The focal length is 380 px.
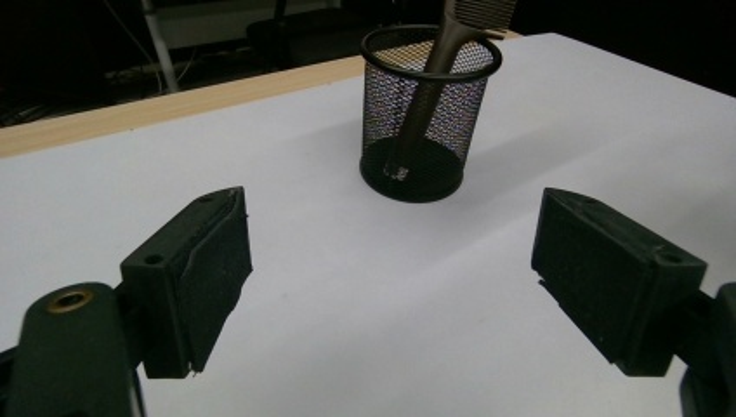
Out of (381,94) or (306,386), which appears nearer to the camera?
(306,386)

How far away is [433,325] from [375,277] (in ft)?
0.145

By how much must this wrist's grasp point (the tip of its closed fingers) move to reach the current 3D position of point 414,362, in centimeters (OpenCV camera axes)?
(1.3, 7.6, 7.9)

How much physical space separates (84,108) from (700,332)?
183.7 cm

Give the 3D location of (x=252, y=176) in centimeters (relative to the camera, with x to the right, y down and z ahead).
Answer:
(-9.0, -2.5, 29.3)

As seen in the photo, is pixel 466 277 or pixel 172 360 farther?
pixel 466 277

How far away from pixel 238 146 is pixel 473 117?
194 millimetres

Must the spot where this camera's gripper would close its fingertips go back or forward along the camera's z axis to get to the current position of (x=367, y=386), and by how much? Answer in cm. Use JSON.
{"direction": "forward", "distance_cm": 6.9}

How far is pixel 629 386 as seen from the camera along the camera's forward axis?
18.6cm

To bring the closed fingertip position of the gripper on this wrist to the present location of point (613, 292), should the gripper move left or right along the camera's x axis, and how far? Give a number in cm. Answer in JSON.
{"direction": "right", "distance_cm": 3.9}

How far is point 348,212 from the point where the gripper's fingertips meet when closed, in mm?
159

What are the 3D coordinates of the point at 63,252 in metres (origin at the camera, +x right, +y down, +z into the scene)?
(-0.188, 0.027, 0.230)

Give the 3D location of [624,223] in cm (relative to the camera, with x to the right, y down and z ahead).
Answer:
(5.5, 0.3, 8.1)

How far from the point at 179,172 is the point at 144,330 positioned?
25.3 cm

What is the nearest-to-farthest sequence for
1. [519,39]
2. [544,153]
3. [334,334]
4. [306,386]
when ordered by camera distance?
[306,386] < [334,334] < [544,153] < [519,39]

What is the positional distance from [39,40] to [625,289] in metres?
1.768

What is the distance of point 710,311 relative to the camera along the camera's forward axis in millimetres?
65

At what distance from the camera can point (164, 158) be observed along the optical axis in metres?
0.305

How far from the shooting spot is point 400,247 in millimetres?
246

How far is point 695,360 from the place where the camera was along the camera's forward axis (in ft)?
0.211

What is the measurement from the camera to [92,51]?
1.224 m

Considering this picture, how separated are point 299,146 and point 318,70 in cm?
20.3

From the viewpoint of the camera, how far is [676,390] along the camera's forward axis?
186 mm

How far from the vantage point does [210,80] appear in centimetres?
175.4

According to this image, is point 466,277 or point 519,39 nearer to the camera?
point 466,277

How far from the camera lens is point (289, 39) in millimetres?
1058

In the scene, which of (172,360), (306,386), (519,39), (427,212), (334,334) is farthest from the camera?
(519,39)
